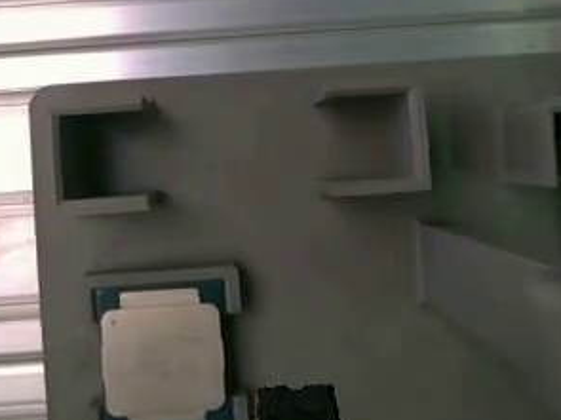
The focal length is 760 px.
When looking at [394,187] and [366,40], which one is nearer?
[394,187]

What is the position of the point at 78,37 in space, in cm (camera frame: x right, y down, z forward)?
(-7.8, -6.7, 28.4)

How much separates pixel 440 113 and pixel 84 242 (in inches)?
5.66

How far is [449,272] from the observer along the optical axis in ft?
0.826

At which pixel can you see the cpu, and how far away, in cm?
[158, 356], 27.3 cm

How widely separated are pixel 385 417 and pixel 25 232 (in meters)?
0.154

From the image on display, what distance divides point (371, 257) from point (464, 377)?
5.8 centimetres

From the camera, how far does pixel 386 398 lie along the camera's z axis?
11.66 inches

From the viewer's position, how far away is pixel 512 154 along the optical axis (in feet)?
0.924

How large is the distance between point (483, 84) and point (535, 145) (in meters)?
0.039

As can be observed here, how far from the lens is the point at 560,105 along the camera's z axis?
0.253 m

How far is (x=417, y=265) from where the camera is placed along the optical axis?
0.291m

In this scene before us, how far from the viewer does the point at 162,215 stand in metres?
0.285

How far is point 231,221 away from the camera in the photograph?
11.29 inches

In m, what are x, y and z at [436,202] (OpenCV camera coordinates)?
(0.059, -0.004, 0.292)

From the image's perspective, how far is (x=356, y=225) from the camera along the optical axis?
290 millimetres

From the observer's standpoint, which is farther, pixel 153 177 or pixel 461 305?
pixel 153 177

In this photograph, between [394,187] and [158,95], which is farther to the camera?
[158,95]
